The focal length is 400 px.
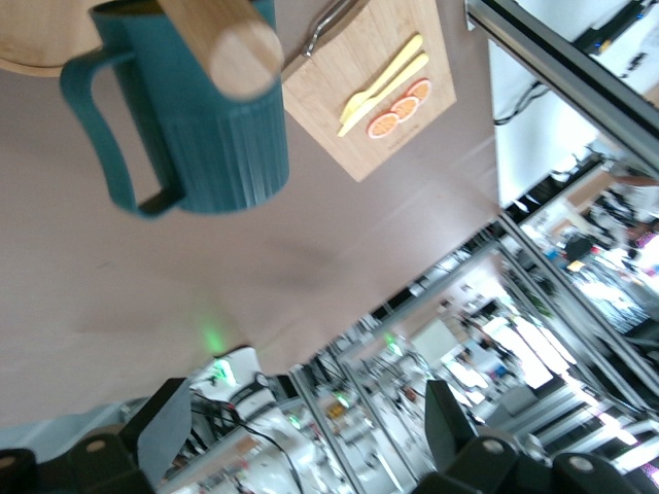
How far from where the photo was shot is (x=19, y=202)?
44.0cm

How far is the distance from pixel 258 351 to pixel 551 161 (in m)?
1.269

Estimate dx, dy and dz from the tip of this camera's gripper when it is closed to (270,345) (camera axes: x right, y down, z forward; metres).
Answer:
(-0.204, 0.260, 1.203)

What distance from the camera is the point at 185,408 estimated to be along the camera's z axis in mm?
149

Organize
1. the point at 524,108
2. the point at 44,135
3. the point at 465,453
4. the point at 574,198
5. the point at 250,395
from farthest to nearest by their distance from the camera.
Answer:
the point at 574,198 → the point at 250,395 → the point at 524,108 → the point at 44,135 → the point at 465,453

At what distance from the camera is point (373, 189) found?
2.889 feet

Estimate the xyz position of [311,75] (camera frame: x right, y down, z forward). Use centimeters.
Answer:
(-2.7, -22.3, 50.5)

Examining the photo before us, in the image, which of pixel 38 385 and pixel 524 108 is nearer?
pixel 38 385

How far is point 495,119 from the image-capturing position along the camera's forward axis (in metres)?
0.938

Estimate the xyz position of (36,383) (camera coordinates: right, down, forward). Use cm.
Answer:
(-56.2, 25.0, 75.0)

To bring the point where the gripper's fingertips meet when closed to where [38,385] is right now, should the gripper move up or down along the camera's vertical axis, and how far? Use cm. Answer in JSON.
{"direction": "down", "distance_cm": 19.5}

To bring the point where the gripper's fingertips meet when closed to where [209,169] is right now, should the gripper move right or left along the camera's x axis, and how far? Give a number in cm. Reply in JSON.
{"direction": "left", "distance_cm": 4.9}

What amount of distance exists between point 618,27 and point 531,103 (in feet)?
0.705

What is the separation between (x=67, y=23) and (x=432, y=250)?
1.391 meters

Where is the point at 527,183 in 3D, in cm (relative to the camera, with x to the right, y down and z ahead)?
(76.7, -26.6, 156.2)

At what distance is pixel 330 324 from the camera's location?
1.593 meters

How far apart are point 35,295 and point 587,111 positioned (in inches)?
30.93

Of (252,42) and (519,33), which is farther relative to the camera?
(519,33)

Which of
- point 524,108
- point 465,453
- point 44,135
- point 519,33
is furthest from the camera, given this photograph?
point 524,108

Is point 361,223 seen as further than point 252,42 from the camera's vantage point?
Yes

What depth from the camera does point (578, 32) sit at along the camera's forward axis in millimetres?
841

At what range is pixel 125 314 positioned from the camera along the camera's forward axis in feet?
2.407

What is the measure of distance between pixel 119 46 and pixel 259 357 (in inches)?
53.25

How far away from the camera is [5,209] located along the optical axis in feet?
1.438

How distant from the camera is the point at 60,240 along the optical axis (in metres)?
0.514

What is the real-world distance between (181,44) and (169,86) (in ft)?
0.060

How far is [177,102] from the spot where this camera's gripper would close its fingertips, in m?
0.137
